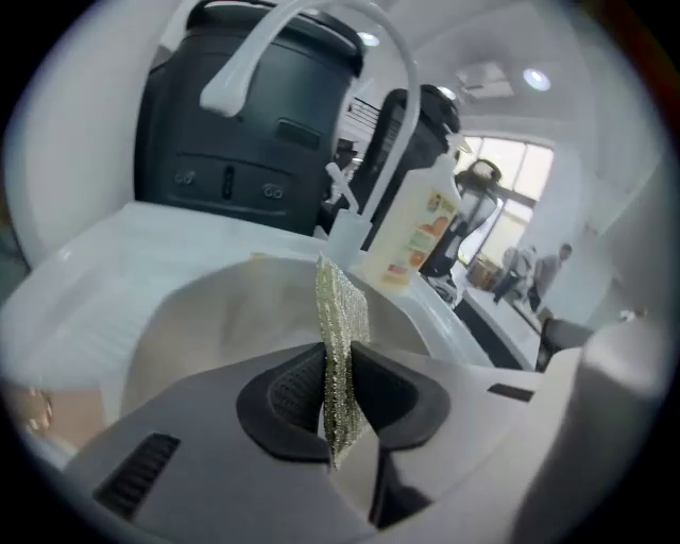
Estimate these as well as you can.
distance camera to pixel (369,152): 514 millimeters.
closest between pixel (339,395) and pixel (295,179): Pixel (339,395).
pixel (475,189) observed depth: 739 millimeters.
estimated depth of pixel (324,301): 104 millimeters.
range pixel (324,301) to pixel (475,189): 1167 millimeters.
